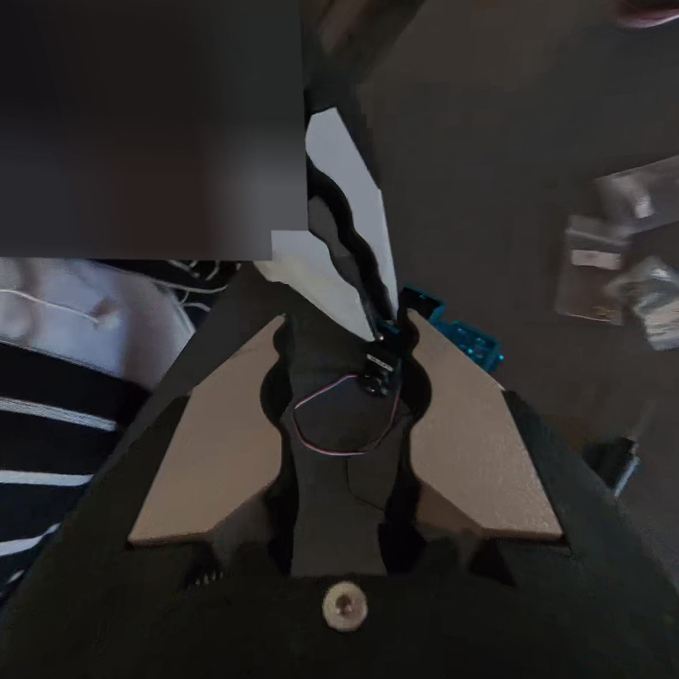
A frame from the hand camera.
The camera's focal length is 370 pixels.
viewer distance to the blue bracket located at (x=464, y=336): 7.0 inches
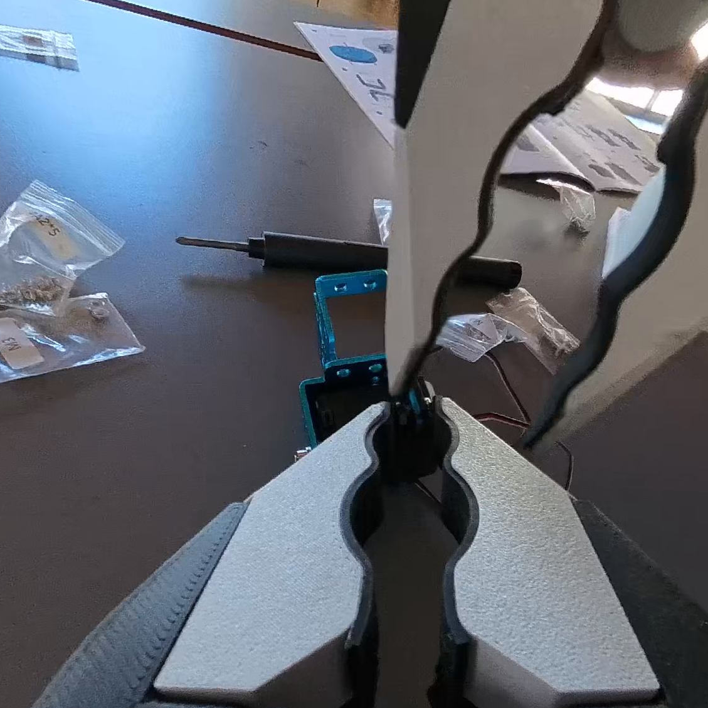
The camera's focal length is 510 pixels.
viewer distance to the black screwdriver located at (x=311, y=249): 10.9 inches
